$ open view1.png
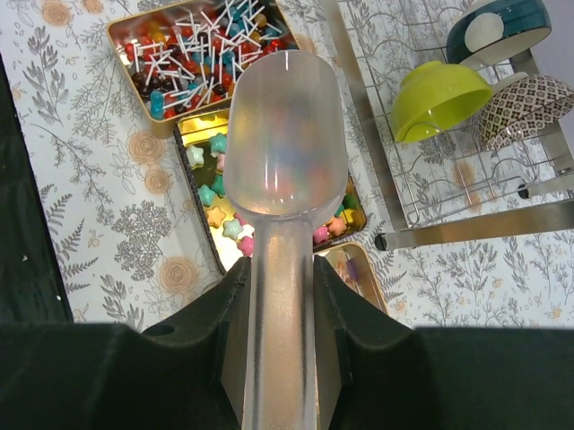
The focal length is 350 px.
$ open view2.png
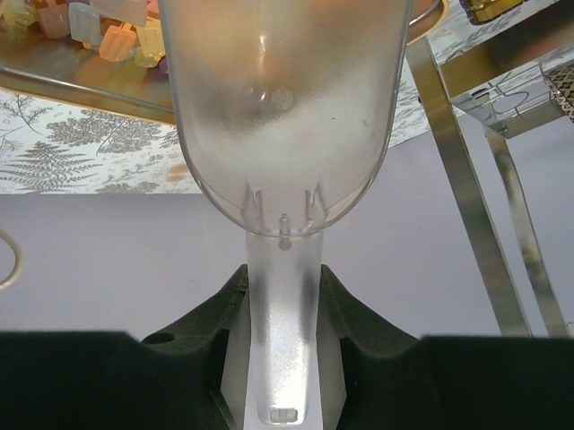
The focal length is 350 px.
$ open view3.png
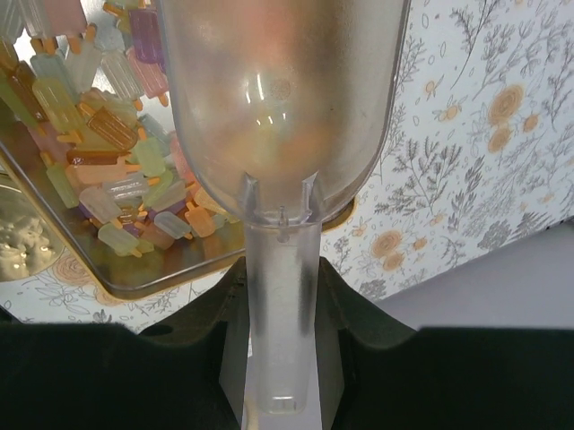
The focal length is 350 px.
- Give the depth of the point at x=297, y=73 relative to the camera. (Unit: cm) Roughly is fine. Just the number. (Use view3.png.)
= 8
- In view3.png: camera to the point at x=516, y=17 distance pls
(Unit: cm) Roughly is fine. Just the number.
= 28
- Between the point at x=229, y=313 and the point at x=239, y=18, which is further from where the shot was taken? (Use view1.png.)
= point at x=239, y=18
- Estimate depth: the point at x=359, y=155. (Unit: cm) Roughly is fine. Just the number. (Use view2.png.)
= 10
